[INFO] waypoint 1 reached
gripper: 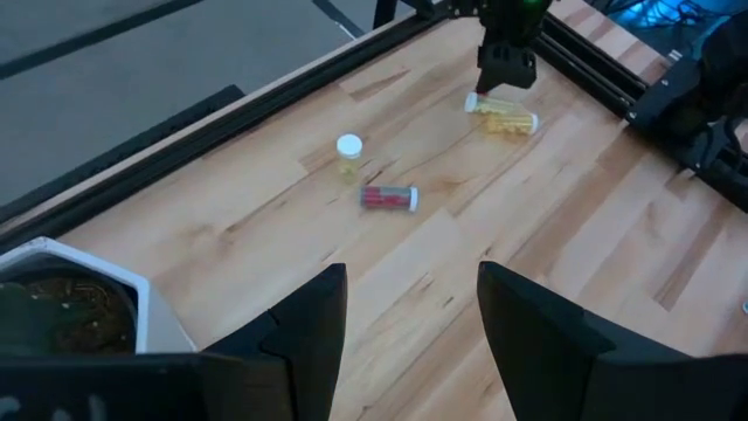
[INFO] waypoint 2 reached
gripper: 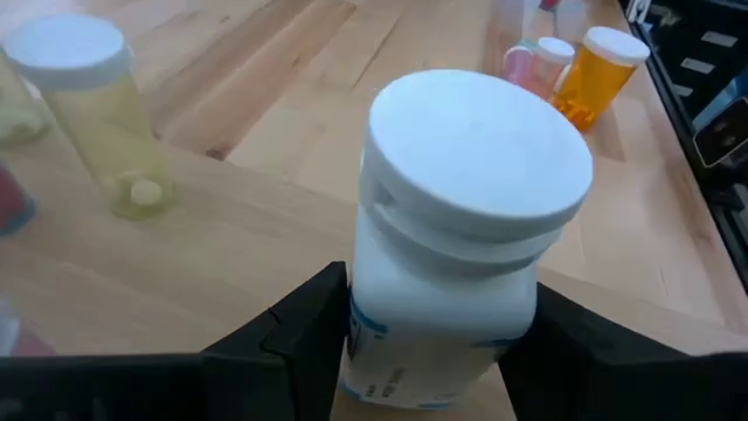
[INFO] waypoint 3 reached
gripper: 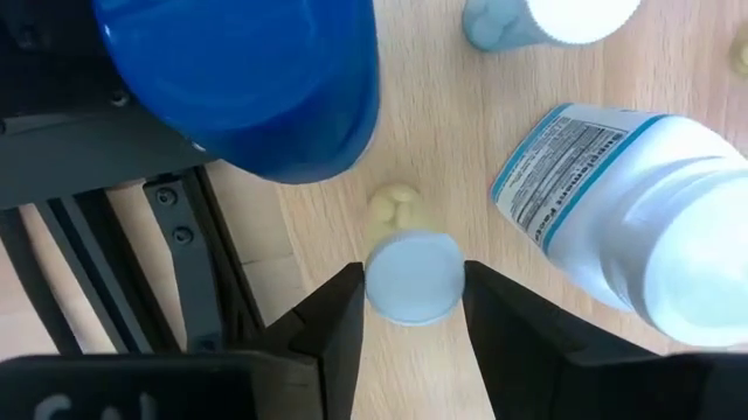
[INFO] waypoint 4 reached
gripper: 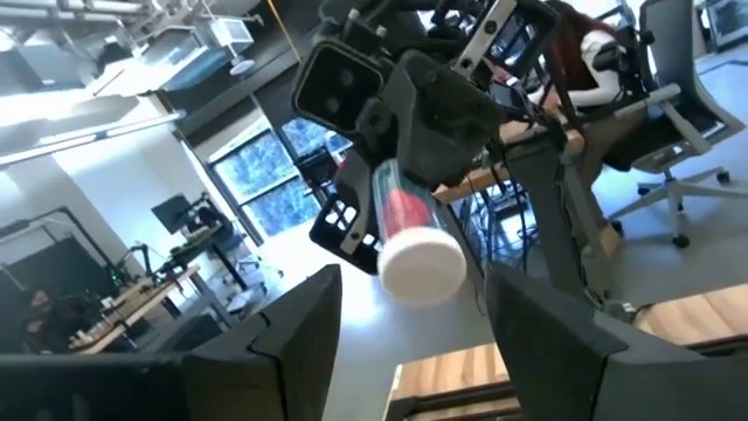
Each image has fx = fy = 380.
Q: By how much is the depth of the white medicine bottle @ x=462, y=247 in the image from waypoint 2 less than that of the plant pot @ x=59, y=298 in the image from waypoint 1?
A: 6.4 in.
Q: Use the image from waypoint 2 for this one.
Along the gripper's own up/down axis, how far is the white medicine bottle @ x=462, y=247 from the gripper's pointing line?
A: 1.1 in up.
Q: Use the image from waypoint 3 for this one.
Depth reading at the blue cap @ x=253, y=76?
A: Approximately 2.3 in.
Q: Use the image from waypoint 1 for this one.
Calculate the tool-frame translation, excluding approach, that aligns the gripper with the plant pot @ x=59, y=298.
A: 7.9 in to the left / 2.7 in down.
